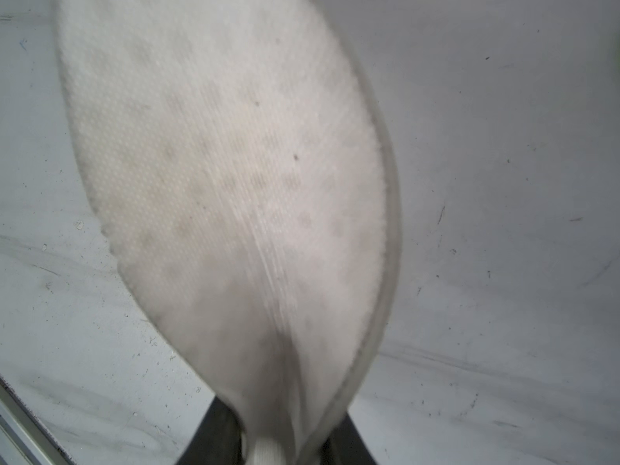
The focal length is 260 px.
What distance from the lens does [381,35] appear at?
0.235m

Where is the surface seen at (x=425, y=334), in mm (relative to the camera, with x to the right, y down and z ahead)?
(86, 72, 215)

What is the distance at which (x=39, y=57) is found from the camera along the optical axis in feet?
0.837

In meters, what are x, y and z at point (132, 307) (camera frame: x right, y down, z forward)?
(-0.169, 0.066, 0.228)

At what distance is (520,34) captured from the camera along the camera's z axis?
230 millimetres

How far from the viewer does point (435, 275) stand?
0.716 ft

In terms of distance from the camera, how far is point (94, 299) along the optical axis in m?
0.231

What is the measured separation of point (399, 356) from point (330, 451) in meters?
0.168

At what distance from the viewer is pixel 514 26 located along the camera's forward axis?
0.757ft

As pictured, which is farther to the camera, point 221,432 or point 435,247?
point 435,247

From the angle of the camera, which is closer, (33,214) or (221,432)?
(221,432)

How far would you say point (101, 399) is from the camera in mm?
223

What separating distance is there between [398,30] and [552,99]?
0.414ft

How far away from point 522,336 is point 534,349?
0.42 inches

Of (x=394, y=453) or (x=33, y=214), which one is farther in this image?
(x=33, y=214)

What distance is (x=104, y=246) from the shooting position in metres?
0.234

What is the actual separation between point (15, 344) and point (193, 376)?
0.657 ft
